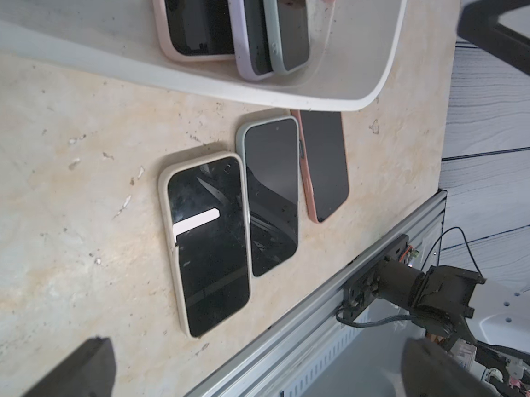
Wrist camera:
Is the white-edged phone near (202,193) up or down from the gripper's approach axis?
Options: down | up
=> down
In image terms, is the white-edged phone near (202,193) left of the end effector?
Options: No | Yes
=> Yes
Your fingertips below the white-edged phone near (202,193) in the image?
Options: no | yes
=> yes
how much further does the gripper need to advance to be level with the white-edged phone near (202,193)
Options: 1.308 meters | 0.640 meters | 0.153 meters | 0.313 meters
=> 0.153 meters
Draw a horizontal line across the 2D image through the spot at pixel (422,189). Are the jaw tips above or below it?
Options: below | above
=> below
